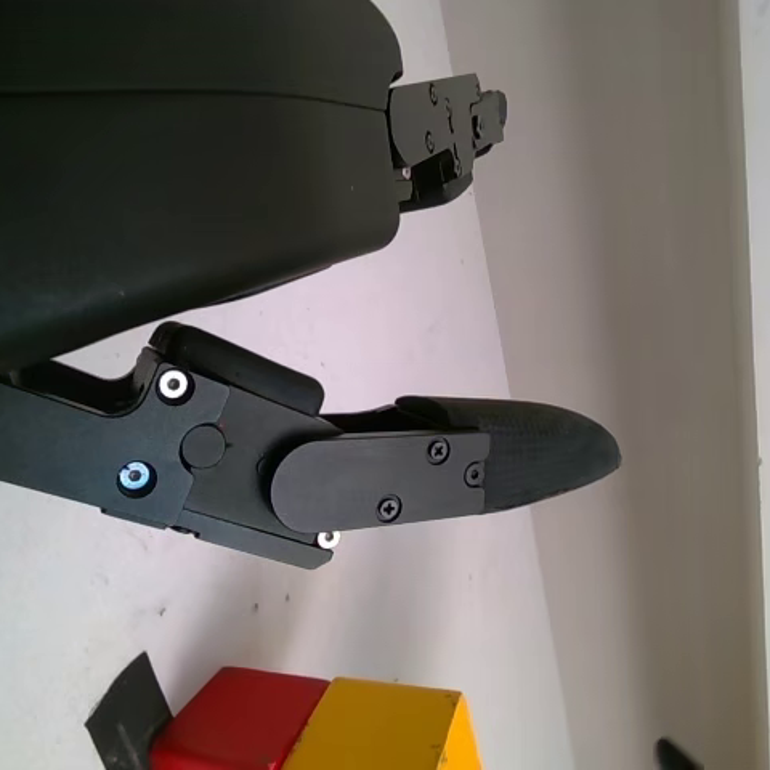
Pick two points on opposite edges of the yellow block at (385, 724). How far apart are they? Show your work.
Actual size: about 5.1 cm
Endpoints: (308, 724), (470, 724)
Size in the image = 470 - 308 = 162 px
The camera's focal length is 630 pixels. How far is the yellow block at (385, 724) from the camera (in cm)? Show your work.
Distance = focal length * actual size / size in the image = 630 * 5.1 / 162 = 19.8 cm
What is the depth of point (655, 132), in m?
0.410
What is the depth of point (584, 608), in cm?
60.0
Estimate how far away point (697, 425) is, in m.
0.463
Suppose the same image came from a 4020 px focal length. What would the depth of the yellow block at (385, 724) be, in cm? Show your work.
Distance = focal length * actual size / size in the image = 4020 * 5.1 / 162 = 126.6 cm
